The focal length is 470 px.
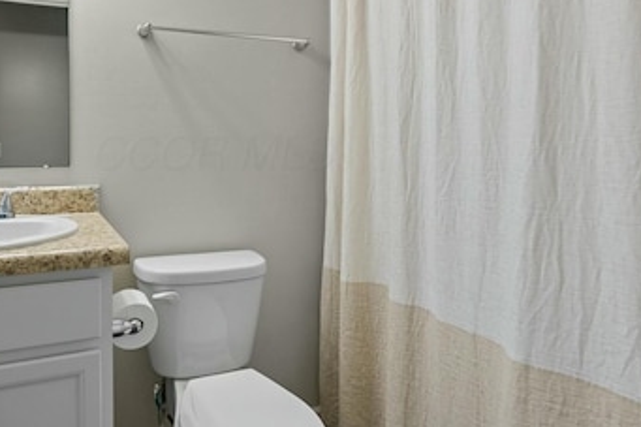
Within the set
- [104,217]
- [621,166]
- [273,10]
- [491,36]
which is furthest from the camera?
[273,10]

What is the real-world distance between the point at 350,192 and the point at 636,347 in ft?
2.79

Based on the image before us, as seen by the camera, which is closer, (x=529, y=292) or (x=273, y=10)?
(x=529, y=292)

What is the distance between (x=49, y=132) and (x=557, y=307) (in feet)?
4.70

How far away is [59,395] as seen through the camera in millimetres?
975

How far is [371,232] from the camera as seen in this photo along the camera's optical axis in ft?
5.59

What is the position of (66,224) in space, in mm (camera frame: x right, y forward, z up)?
(-700, 1184, -35)

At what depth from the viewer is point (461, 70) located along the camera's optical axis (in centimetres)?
132

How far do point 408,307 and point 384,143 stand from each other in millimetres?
507

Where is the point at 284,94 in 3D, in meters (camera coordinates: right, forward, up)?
(-0.15, 1.79, 0.46)

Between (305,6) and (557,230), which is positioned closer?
(557,230)

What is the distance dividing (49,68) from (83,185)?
1.31ft

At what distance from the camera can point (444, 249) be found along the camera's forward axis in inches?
56.0

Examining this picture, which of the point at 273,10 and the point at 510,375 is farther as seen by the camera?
the point at 273,10

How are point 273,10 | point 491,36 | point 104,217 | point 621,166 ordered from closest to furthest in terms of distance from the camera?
point 621,166 → point 491,36 → point 104,217 → point 273,10

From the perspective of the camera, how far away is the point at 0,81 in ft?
4.16

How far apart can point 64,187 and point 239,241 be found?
0.66 m

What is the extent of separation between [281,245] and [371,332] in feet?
1.41

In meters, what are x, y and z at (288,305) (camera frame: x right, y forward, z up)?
(-0.15, 1.91, -0.35)

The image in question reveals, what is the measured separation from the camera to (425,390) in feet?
5.07

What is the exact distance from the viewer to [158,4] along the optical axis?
147 cm

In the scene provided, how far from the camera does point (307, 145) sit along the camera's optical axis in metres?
1.87

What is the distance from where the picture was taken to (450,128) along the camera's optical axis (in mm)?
1368
